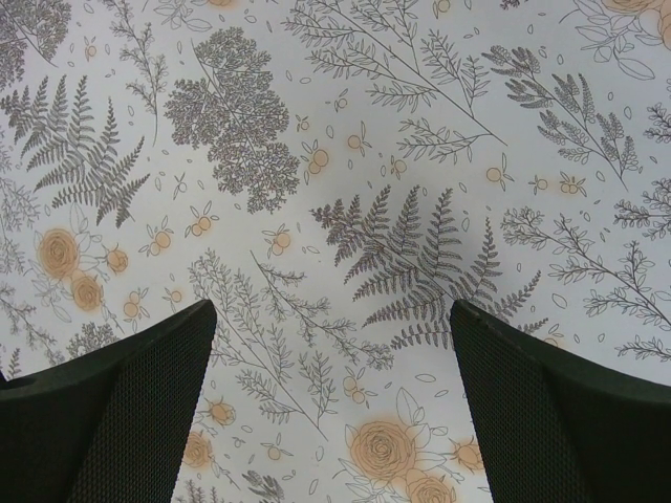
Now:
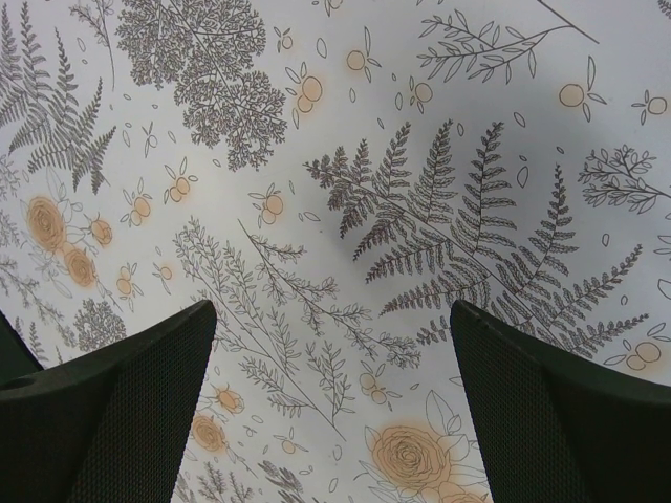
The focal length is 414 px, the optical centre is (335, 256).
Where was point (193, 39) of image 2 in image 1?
[230, 116]
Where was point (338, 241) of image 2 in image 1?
[332, 269]
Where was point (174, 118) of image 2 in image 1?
[205, 171]
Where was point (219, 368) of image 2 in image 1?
[215, 382]
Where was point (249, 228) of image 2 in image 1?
[259, 258]
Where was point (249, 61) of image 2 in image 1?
[273, 135]
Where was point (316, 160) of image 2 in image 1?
[319, 208]
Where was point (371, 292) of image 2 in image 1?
[356, 309]
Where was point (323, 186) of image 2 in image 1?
[324, 227]
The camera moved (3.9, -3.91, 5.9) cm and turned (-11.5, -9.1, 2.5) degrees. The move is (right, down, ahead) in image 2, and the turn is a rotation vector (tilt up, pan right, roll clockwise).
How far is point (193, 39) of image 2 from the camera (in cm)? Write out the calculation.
Match in image 1: (230, 116)
Lens distortion: small
Corrected for the turn = (230, 116) rotated by (11.5, 9.1, -2.5) degrees = (283, 25)
Parallax in x = 283 - 193 = 90 px
Pixels from centre = 283 - 335 = -52 px
Depth = (focal length * move right - pixels from centre * move ahead) / parallax = (414 * 3.9 - (-52) * 5.9) / 90 = (1614.6 - (-306.8)) / 90 = 1921.4 / 90 = 21.3 cm
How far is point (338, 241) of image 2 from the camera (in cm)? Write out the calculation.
Match in image 1: (332, 269)
Lens distortion: small
Corrected for the turn = (332, 269) rotated by (11.5, 9.1, -2.5) degrees = (398, 183)
Parallax in x = 398 - 338 = 60 px
Pixels from centre = 398 - 335 = 63 px
Depth = (focal length * move right - pixels from centre * move ahead) / parallax = (414 * 3.9 - 63 * 5.9) / 60 = (1614.6 - 371.7) / 60 = 1242.9 / 60 = 20.7 cm
